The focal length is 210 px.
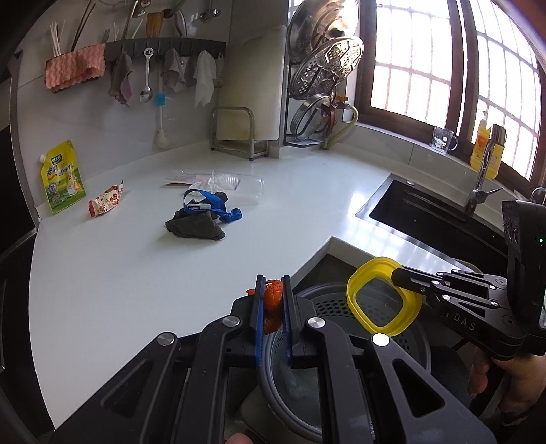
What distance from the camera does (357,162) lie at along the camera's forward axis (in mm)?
733

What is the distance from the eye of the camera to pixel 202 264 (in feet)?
0.861

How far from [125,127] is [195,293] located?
0.558m

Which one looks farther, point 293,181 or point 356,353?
point 293,181

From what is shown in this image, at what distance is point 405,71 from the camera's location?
0.647 meters

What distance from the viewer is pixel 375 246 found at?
1.040 ft

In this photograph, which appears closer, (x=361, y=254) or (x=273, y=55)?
(x=361, y=254)

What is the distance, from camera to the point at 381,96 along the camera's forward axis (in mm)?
777

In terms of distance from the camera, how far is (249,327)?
7.7 centimetres

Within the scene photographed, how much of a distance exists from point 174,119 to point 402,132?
0.905 m

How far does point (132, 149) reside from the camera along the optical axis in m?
0.503

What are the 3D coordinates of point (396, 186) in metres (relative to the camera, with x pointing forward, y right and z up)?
(0.630, 0.430, 0.148)

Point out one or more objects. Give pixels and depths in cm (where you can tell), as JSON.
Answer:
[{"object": "grey perforated trash bin", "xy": [328, 304], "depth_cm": 35.4}, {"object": "blue strap", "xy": [214, 199], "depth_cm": 30.6}, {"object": "yellow-green pouch", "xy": [63, 178]}, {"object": "red snack wrapper", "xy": [106, 202], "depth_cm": 34.5}, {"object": "wall rail", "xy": [164, 48]}, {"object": "faucet", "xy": [485, 171]}]

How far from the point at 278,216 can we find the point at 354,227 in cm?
13.8

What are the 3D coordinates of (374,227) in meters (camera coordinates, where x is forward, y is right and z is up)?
(0.363, 0.192, 0.002)

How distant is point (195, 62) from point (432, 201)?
91.9 cm

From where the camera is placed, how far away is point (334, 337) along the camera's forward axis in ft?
0.222

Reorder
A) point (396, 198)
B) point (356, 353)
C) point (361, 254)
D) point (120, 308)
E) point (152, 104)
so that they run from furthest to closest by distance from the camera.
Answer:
point (396, 198)
point (152, 104)
point (361, 254)
point (120, 308)
point (356, 353)
